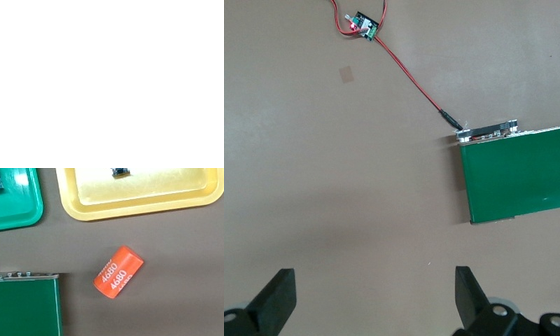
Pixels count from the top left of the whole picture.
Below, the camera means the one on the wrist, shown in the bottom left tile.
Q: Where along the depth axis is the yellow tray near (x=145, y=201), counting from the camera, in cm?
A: About 53.4cm
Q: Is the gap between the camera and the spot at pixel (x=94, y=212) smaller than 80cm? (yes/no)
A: Yes
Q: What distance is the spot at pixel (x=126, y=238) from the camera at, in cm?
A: About 55.4cm
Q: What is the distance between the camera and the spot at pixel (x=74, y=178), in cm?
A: About 54.6cm
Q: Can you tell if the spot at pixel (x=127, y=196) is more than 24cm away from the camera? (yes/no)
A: Yes
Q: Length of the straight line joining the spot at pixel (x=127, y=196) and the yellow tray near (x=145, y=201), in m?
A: About 0.033m
